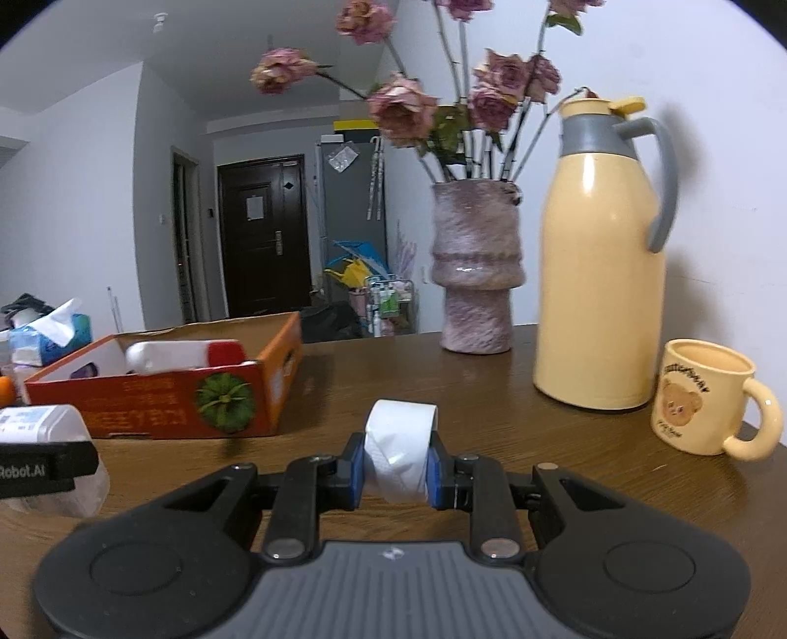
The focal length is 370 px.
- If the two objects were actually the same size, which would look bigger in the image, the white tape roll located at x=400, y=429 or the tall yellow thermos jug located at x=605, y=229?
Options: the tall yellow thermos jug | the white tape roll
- the white tape roll
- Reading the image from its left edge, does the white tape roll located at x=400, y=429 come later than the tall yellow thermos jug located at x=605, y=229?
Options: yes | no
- no
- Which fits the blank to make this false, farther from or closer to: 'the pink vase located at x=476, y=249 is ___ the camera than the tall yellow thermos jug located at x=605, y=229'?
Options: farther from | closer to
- closer to
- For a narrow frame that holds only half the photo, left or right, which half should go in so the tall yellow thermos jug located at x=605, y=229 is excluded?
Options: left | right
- left
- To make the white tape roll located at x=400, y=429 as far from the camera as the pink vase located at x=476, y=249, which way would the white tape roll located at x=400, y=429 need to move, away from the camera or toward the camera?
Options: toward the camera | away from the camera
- away from the camera
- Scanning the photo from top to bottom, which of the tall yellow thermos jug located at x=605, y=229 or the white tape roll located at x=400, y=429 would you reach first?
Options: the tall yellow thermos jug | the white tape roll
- the tall yellow thermos jug
